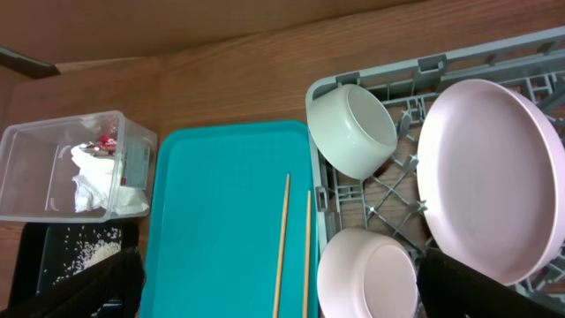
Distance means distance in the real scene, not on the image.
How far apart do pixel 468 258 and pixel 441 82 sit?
21.4cm

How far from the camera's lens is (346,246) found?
0.983 ft

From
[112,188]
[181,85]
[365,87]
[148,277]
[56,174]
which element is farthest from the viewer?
[56,174]

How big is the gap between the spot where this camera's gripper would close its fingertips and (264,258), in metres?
0.367

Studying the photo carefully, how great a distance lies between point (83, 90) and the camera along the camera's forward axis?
681mm

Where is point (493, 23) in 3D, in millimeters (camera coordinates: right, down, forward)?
(306, -192, 406)

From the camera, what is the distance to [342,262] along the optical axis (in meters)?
0.290

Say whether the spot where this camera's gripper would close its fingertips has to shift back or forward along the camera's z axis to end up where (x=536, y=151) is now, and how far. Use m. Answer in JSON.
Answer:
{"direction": "forward", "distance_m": 0.114}

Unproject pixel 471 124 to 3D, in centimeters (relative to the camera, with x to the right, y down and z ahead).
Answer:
(18.9, -3.3, 28.1)

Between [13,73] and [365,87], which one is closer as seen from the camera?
[365,87]

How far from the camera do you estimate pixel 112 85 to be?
2.134 feet

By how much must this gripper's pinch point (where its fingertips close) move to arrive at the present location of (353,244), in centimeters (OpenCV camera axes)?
(7.7, 5.6, 20.4)

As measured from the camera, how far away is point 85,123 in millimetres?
537

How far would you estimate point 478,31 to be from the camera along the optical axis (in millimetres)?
410

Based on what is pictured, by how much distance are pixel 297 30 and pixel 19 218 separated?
0.613 meters

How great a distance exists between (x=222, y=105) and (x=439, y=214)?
392 millimetres

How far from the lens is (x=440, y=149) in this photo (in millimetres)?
327

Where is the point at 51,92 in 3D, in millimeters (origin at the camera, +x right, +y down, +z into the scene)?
(-583, -166, 724)

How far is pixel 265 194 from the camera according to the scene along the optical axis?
46.2cm

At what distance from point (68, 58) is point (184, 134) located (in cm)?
42.0

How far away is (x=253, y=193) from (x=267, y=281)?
13.7cm

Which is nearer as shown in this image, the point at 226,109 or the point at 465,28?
the point at 465,28

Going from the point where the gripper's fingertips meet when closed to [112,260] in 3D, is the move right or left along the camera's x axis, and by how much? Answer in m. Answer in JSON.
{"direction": "left", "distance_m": 0.047}

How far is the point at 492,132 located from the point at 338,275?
0.195m

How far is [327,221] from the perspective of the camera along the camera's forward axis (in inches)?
13.06

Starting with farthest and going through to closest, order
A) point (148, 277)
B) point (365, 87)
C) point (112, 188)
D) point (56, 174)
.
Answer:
point (56, 174)
point (148, 277)
point (112, 188)
point (365, 87)

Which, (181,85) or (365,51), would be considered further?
(181,85)
